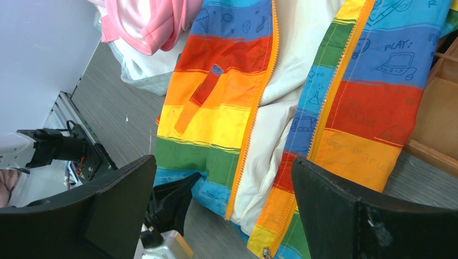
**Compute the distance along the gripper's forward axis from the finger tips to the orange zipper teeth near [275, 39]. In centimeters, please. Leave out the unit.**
21.5

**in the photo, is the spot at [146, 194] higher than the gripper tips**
No

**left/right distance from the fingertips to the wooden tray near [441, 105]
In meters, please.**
0.235 right

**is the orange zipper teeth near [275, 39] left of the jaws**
No

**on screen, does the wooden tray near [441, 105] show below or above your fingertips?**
Above

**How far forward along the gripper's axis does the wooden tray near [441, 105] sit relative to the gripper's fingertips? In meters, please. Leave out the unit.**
0.099

